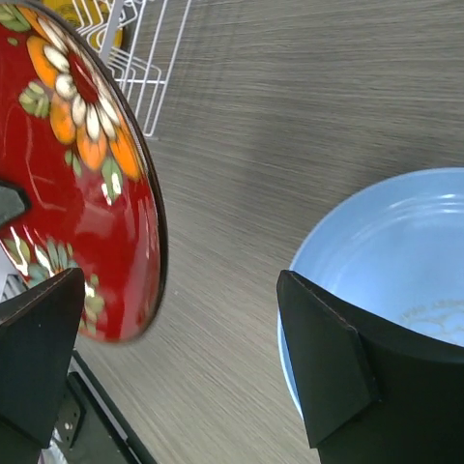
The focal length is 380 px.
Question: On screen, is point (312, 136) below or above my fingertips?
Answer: above

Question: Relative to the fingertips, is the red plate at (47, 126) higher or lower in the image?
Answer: higher

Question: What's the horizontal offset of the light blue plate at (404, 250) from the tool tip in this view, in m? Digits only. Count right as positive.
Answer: 0.14

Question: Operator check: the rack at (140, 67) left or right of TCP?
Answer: left

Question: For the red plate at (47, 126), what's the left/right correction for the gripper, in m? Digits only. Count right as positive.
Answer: -0.06

